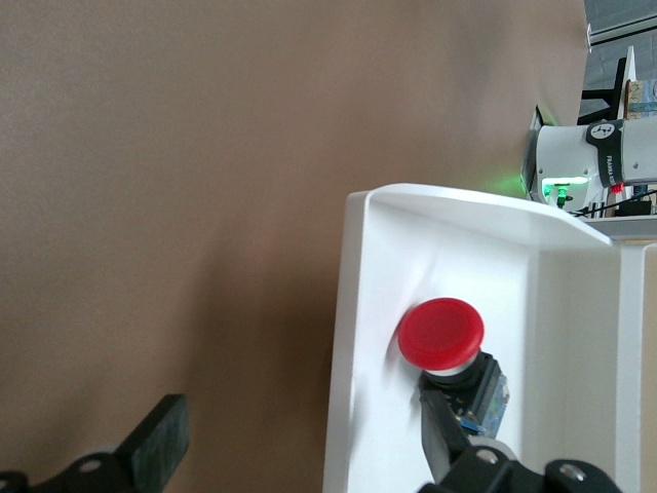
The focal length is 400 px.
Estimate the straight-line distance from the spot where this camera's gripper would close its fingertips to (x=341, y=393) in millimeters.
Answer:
20

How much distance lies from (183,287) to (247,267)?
5.2 centimetres

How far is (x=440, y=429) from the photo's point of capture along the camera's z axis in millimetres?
121

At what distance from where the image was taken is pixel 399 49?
1.465ft

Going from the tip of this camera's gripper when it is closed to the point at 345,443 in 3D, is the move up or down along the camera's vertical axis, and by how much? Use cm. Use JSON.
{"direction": "down", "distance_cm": 2.3}

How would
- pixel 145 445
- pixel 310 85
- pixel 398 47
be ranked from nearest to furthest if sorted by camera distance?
pixel 145 445 → pixel 310 85 → pixel 398 47

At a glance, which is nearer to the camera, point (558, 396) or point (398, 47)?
point (558, 396)

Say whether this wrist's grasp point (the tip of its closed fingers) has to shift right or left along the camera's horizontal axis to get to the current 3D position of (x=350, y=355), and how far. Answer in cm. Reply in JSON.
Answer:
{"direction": "right", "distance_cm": 1.9}

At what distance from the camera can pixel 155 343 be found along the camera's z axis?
0.249m

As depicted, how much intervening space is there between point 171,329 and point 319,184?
0.174 metres

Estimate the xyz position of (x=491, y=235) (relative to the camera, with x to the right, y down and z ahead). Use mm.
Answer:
(107, -10, 266)

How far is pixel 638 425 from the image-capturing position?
243mm

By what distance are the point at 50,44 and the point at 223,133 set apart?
106mm

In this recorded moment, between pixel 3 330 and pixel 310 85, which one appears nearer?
pixel 3 330

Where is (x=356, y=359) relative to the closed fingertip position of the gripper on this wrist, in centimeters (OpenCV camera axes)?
(2.1, -1.4, 1.1)

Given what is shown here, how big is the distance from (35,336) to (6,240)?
0.050m

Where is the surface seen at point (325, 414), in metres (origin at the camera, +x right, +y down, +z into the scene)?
(-0.005, 0.150, 0.365)

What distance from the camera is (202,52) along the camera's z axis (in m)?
0.271

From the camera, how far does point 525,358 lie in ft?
1.000

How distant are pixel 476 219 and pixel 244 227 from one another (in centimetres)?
16.4

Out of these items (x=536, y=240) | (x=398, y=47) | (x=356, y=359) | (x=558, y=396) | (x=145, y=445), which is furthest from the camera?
(x=398, y=47)

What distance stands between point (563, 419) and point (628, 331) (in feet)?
0.295

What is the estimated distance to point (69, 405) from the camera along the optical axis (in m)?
0.215

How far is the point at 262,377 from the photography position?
311 mm

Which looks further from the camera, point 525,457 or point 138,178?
point 525,457

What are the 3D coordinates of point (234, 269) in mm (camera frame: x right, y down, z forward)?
(-71, 14, 291)

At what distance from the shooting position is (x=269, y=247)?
0.314 meters
